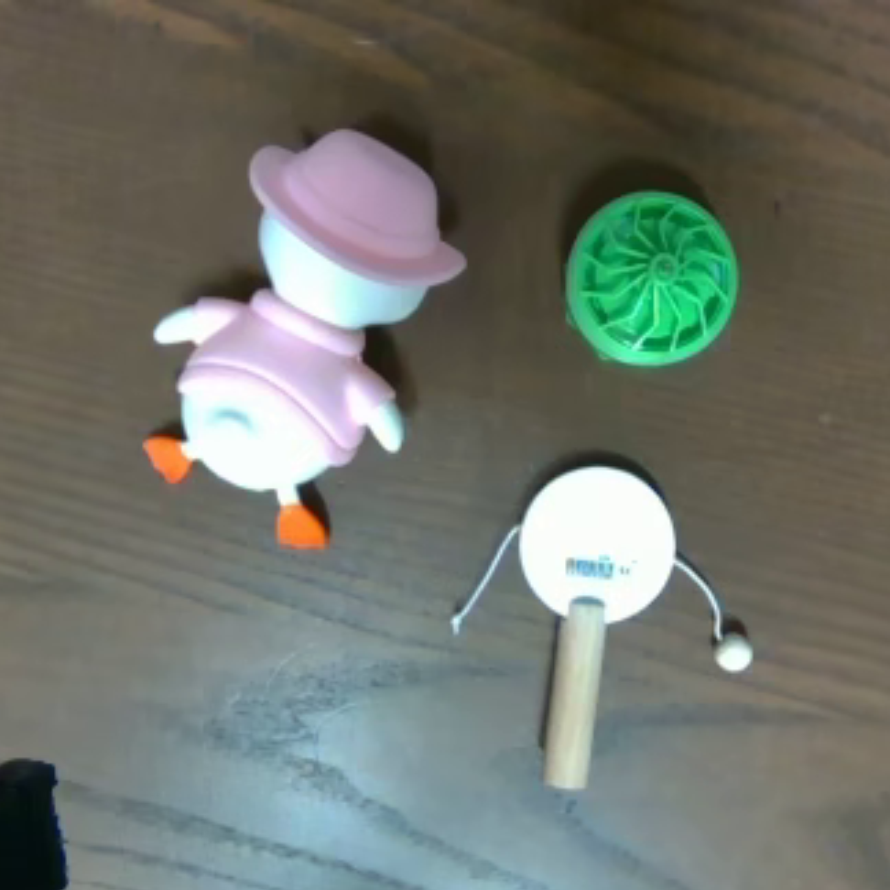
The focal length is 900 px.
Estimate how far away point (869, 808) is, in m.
0.30
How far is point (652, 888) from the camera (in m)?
0.30
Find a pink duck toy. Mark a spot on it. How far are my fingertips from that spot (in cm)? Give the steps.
Where the fingertips would meet: at (466, 812), depth ≈ 9.5 cm
Pink duck toy: at (287, 399), depth ≈ 24.4 cm
Ahead = object depth - fingertip depth = 24.4 - 9.5 = 14.9 cm
Right of the fingertips ≈ -5.0 cm
Down from the fingertips ≈ -6.0 cm
Total distance = √(ahead² + right² + down²) = √(14.9² + (-5.0)² + (-6.0)²) = 16.8 cm
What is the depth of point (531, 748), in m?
0.30
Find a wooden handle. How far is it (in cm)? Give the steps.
Pixel: (586, 622)
Edge pixels: (563, 786), (585, 600)
Span in pixels = √((585 - 563)² + (786 - 600)²) = 187 px
Actual span ≈ 5.8 cm
Distance from the camera = focal length · actual span / span in pixels = 900 · 5.8 / 187 = 27.9 cm
